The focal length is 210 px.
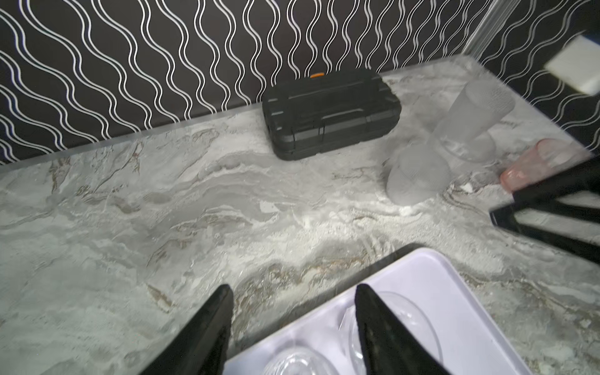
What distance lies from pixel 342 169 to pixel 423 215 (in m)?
0.15

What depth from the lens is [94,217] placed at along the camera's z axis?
33.6 centimetres

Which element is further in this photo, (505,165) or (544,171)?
(505,165)

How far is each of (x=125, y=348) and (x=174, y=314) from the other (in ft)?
0.20

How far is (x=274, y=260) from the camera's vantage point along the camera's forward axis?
310 millimetres

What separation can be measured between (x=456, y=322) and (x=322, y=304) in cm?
17.5

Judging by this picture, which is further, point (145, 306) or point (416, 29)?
point (416, 29)

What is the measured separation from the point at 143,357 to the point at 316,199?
0.30 m

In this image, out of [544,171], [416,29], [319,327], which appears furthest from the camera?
[416,29]

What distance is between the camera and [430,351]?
193 millimetres

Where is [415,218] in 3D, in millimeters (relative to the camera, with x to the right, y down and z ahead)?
(197, 65, 346)

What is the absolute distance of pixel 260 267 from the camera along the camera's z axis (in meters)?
0.31

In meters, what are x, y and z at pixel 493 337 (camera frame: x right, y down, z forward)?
(0.250, 0.191, 0.265)

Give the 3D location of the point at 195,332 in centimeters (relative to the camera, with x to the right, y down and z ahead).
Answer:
(-3.2, 4.7, 6.7)

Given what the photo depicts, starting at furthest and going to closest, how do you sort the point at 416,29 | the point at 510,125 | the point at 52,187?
1. the point at 416,29
2. the point at 510,125
3. the point at 52,187

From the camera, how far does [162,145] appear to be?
0.41 metres

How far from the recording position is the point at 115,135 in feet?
1.45

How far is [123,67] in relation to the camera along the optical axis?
1.186 ft

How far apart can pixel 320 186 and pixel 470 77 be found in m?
0.49

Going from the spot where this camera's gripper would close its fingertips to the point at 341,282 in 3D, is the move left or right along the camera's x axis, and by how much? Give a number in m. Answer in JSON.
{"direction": "right", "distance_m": 0.065}

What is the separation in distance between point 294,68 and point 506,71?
576mm

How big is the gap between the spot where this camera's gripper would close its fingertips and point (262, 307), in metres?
0.22

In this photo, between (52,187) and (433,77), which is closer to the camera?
(52,187)

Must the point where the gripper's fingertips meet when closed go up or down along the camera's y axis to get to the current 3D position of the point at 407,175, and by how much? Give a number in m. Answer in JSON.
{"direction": "up", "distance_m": 0.052}

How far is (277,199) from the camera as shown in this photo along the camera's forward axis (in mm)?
359

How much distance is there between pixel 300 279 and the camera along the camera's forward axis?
0.30m

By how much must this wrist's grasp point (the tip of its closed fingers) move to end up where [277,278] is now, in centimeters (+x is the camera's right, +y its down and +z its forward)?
(-2.7, 8.4, 20.3)
